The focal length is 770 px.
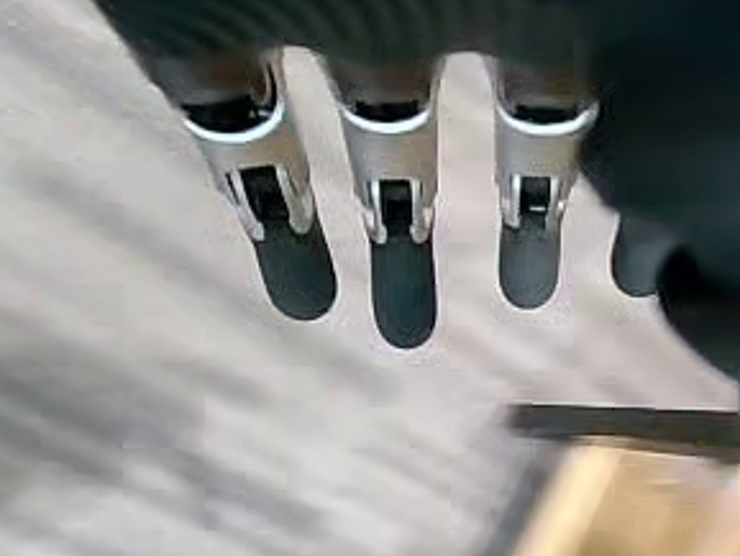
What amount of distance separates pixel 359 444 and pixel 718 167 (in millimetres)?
559

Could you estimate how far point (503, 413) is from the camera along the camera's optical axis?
631 millimetres

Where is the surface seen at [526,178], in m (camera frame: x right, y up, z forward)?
(0.031, 0.019, 0.154)

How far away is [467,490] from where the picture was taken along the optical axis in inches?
24.18

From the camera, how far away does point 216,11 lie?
9.4 centimetres

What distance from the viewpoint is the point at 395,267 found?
0.175m

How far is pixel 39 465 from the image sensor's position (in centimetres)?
52.3

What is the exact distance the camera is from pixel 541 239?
6.63 inches

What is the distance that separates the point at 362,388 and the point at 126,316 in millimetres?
172

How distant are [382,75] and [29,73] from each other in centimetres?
46.6

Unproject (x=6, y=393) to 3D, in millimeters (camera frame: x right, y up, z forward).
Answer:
(-228, -76, 520)

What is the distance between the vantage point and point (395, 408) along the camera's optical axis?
60.3 centimetres

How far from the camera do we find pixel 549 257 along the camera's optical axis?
0.174m

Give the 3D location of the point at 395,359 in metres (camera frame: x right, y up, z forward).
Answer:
(0.021, -0.064, 0.606)

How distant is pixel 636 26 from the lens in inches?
2.16
